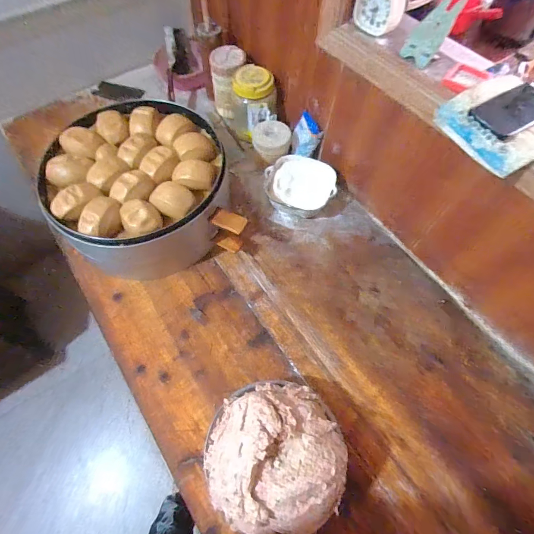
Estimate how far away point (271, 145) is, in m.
0.94
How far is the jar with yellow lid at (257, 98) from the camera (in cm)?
98.9
